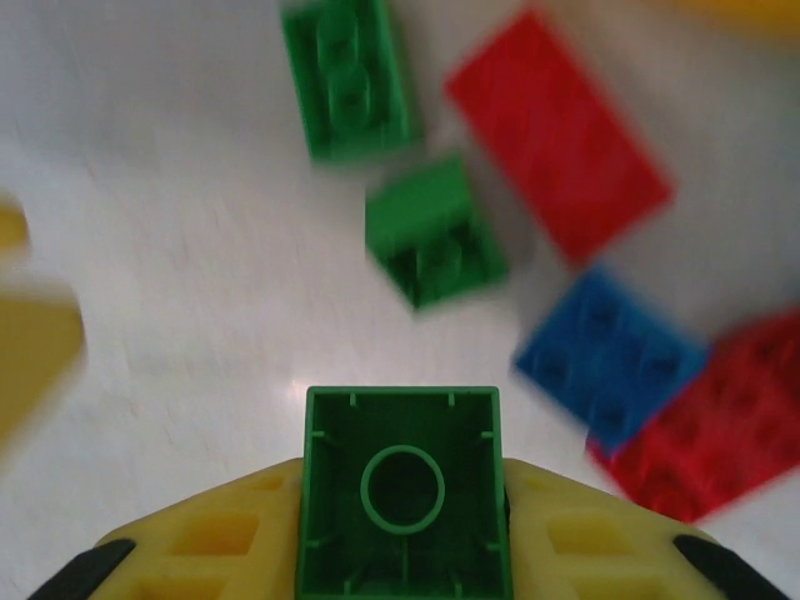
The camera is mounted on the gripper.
- the blue brick at x=604, y=356 ↔ the red lego at x=581, y=174 distance: 1.9 inches
- the red lego at x=581, y=174 max extent: 2.4 inches
- deeper of the green brick at x=404, y=521 and the red lego at x=581, y=174: the red lego
